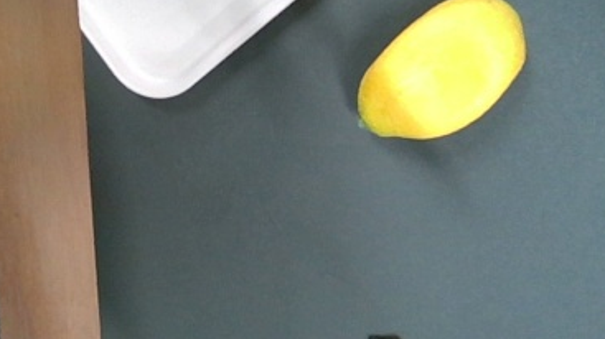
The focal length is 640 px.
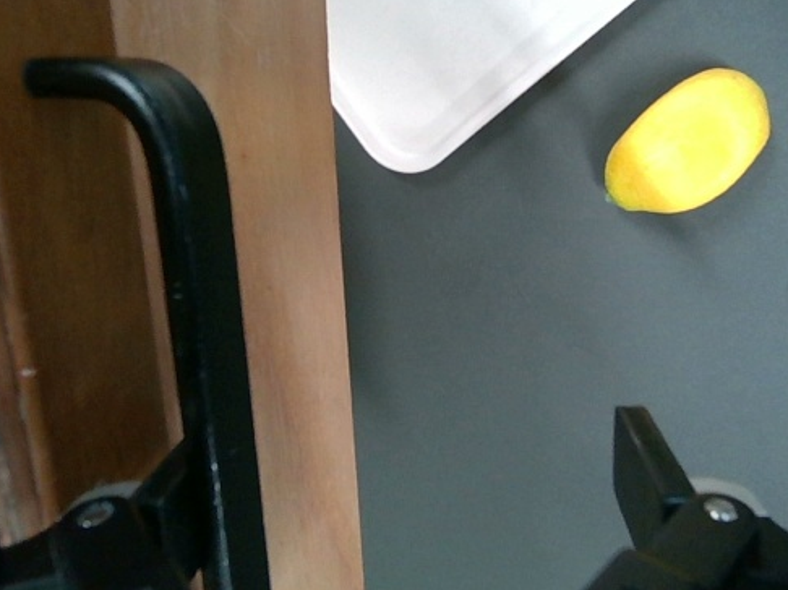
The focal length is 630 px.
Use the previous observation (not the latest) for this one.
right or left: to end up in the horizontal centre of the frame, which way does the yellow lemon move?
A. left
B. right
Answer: A
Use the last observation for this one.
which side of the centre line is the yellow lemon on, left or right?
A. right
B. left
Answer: A
